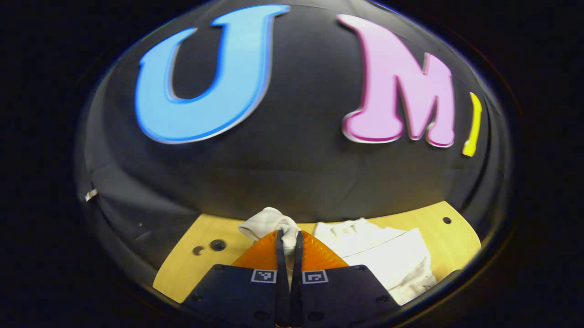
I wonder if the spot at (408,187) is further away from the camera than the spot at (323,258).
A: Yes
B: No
A: Yes
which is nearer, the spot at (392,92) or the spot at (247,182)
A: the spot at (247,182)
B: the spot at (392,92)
B: the spot at (392,92)
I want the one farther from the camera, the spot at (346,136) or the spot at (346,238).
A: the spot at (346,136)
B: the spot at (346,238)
B: the spot at (346,238)
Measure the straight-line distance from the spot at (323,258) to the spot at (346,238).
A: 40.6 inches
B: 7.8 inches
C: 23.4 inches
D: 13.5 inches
D: 13.5 inches
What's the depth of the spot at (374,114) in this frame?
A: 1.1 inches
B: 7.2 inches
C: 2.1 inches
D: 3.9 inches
B: 7.2 inches
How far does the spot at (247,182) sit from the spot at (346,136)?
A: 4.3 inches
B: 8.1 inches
B: 8.1 inches
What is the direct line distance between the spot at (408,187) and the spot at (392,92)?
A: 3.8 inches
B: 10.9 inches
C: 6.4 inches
B: 10.9 inches
